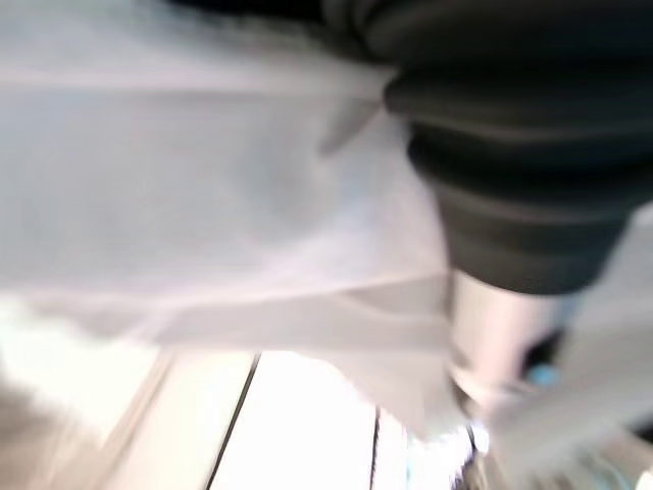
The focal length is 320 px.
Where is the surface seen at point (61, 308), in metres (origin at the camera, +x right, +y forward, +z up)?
(-0.156, 0.182, -0.026)

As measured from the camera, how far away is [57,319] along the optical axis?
7.40 inches

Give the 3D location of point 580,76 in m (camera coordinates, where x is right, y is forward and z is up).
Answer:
(0.078, 0.100, 0.059)

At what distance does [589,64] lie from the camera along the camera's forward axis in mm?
99

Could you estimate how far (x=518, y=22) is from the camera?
9.6 cm

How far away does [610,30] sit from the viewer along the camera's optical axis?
0.298 ft

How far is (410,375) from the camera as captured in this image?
0.238 metres

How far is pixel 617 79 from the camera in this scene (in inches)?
3.87

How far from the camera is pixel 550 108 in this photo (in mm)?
105

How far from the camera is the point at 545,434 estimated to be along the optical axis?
0.250 m

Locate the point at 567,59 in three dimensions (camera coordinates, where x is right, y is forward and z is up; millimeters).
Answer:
(74, 100, 64)

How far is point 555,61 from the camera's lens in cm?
10.1
